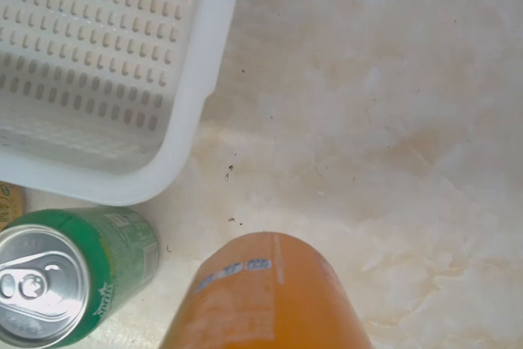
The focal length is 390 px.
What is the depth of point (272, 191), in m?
0.29
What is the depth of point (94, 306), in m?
0.18
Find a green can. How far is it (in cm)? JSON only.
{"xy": [61, 269], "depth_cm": 17.7}
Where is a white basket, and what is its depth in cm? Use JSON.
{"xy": [45, 82], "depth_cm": 28.4}
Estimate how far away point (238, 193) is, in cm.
29.1
